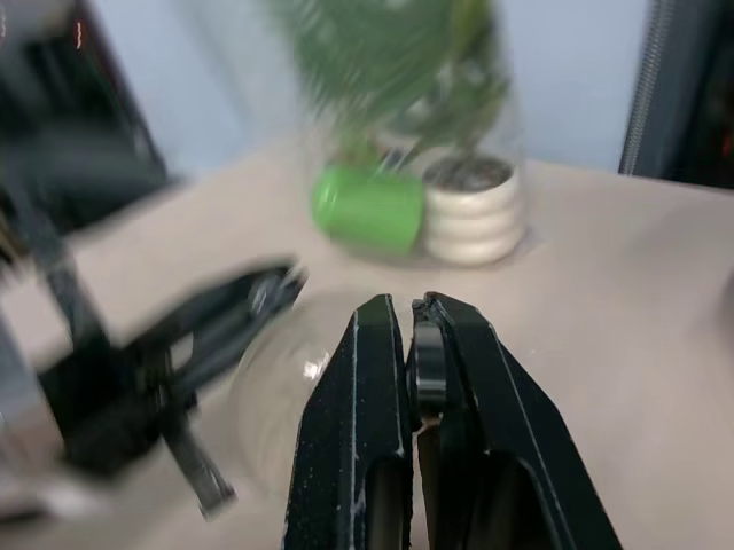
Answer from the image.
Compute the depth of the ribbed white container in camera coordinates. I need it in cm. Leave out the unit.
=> 35.7
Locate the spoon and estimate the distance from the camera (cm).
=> not in the image
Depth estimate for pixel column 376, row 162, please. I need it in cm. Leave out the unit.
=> 34.2
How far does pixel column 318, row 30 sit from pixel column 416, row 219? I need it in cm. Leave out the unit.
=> 15.3
